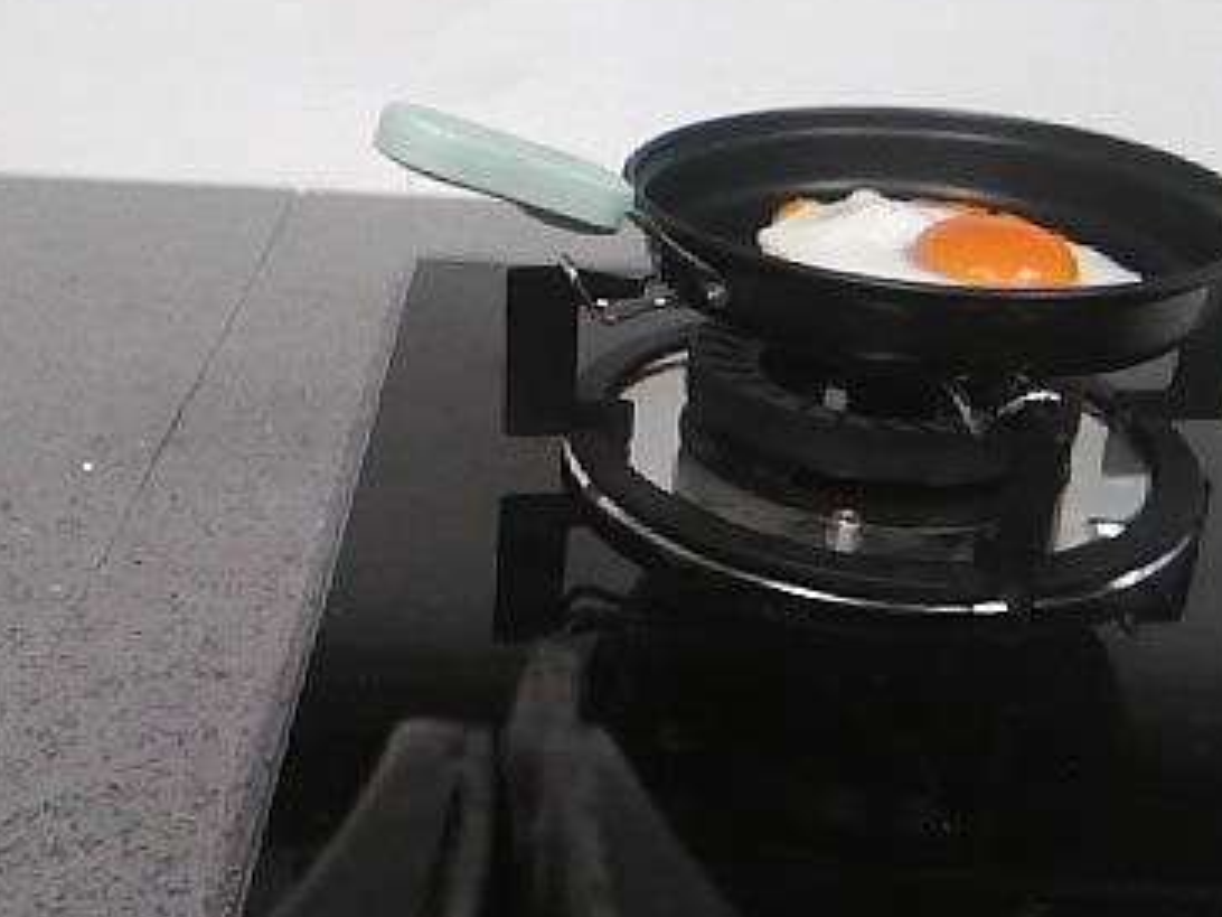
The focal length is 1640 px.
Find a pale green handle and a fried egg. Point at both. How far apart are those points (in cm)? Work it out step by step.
Pale green handle: pixel (572, 189), depth ≈ 37.7 cm
Fried egg: pixel (871, 236), depth ≈ 44.5 cm
Gap in the image plane ≈ 8.3 cm
Depth gap = 44.5 − 37.7 = 6.8 cm
Distance = √(gap in the image plane² + depth gap²) = √(8.3² + 6.8²) = 10.7 cm
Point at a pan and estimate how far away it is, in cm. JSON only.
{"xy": [699, 186], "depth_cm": 49.2}
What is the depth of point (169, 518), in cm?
44.9
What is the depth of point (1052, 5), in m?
0.689
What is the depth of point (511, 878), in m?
0.113
